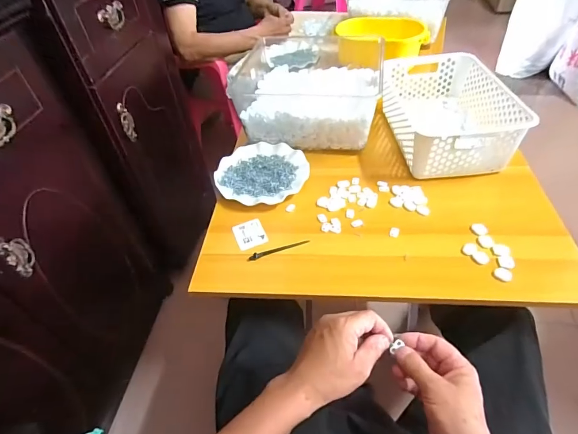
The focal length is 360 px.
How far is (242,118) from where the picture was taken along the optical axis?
74.2 centimetres

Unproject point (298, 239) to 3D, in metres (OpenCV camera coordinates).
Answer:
(0.016, 0.038, 0.607)

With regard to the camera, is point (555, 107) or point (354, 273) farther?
point (555, 107)

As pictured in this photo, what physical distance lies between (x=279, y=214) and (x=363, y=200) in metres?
0.156

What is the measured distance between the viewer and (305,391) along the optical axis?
1.199 ft

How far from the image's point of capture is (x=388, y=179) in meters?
0.696

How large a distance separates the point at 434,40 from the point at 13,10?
104.2cm

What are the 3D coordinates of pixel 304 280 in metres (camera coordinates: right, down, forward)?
(0.026, 0.102, 0.570)

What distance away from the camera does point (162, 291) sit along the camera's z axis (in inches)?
42.17

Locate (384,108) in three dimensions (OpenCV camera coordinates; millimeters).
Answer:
(225, -257, 840)

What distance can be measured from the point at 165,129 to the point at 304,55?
47.9 cm

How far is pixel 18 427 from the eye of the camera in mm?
627

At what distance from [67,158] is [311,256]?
508 millimetres

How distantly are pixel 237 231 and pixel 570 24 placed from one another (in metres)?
1.973

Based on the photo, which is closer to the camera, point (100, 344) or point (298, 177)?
point (298, 177)

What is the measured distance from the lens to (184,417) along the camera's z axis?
841 mm

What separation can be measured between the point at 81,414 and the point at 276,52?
110.5 cm

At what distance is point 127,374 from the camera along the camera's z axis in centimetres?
91.6

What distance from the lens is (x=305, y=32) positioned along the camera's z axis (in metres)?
1.264

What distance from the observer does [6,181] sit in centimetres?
56.7

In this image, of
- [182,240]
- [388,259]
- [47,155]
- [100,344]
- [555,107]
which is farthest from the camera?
[555,107]

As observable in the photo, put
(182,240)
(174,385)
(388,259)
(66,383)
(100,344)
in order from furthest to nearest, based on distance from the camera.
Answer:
(182,240), (174,385), (100,344), (66,383), (388,259)

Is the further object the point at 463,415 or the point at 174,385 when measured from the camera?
the point at 174,385
